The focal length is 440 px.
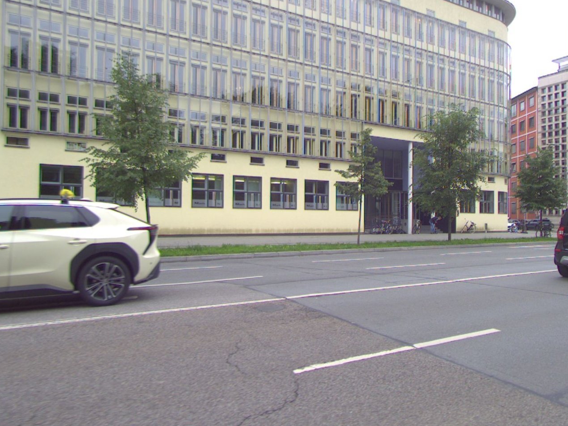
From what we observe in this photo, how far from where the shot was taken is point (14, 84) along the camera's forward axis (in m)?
21.2

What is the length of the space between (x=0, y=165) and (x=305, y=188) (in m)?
20.5

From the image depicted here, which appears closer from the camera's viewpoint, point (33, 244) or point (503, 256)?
point (33, 244)

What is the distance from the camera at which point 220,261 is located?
13388 millimetres

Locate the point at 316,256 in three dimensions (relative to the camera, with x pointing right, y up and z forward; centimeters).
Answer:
(114, -142, 1517)

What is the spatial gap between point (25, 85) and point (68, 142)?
10.1 feet

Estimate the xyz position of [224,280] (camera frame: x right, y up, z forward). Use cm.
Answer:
(-124, -137, 936)

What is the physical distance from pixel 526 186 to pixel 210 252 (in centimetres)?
2208

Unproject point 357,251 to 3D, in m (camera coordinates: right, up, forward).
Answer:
(2.85, -1.43, 17.06)

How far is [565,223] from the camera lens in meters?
8.44

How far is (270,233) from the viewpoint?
27368mm

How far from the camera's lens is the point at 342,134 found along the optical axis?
30.4m

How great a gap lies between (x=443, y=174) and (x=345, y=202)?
955 cm

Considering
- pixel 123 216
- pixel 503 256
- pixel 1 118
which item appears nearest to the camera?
pixel 123 216

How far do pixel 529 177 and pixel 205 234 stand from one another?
20362 mm

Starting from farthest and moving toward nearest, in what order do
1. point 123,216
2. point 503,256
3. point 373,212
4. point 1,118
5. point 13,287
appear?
point 373,212, point 1,118, point 503,256, point 123,216, point 13,287

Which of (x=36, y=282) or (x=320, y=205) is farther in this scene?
(x=320, y=205)

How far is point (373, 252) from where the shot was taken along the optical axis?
16504 millimetres

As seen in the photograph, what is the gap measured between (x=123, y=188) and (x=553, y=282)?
12.9 meters

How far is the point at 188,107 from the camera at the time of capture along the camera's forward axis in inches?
999

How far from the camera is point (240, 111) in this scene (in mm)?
26850

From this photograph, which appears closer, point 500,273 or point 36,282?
point 36,282

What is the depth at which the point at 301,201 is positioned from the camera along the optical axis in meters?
28.9
